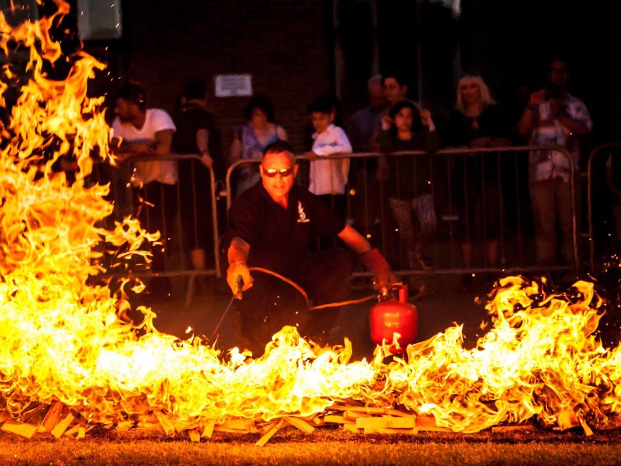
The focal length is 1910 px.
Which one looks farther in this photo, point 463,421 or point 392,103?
point 392,103

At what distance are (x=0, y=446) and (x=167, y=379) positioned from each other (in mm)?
1068

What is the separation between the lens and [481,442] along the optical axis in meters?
9.64

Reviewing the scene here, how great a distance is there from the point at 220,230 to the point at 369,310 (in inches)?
90.3

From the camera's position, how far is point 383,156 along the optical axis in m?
17.5

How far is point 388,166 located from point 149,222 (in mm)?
2457

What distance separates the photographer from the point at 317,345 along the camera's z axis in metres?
12.6

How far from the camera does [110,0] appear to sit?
82.1 ft

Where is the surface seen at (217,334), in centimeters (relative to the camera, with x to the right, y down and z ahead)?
(-75, 81, 1537)

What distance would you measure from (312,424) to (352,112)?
1537cm

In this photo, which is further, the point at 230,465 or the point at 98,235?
the point at 98,235

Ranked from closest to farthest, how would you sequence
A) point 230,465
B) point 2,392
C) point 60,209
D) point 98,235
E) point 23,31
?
point 230,465, point 2,392, point 60,209, point 98,235, point 23,31

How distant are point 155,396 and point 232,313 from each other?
6.66m

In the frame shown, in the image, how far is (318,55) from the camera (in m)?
24.8

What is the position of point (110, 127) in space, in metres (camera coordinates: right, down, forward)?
(-1.90, -1.00, 18.17)

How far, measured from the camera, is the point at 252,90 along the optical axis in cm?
2479

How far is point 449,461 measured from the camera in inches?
360

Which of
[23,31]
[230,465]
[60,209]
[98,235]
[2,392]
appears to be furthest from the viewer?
[23,31]

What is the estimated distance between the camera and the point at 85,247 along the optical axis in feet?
42.2

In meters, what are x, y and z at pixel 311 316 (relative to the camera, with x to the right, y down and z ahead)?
(0.01, 0.60, 13.64)

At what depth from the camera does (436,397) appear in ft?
34.2

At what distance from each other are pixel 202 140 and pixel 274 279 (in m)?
4.98

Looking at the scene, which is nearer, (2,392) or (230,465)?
(230,465)
